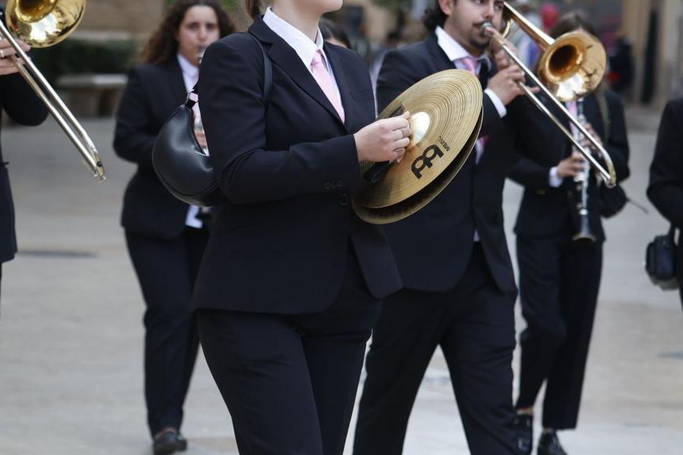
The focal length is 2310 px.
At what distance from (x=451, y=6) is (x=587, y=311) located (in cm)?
311

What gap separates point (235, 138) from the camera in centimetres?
524

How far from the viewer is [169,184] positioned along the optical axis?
5418mm

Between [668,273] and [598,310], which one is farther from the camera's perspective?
[598,310]

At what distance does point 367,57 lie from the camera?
42.9 metres

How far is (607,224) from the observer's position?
22.8m

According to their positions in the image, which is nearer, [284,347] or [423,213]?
[284,347]

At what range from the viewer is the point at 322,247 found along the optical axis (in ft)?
17.4

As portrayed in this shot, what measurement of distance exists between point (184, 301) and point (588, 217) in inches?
72.0

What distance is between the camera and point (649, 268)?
9156mm

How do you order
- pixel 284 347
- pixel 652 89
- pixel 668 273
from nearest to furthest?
pixel 284 347 < pixel 668 273 < pixel 652 89

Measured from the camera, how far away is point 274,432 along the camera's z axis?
5.21m

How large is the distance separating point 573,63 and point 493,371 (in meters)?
1.35

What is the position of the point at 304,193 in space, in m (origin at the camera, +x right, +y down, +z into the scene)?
(-0.08, -0.08, 5.26)

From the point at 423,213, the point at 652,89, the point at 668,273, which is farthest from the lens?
the point at 652,89

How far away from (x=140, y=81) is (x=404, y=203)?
4883 mm

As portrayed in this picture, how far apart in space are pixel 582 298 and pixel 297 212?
17.1ft

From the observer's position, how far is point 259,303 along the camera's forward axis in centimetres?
523

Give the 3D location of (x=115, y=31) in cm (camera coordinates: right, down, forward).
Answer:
(-381, -332, 3898)

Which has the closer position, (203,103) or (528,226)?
(203,103)

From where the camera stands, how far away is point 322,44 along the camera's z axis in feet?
18.2

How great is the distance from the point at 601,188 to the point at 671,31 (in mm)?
33907

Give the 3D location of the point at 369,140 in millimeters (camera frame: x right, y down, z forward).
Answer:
(62, -192, 5140)
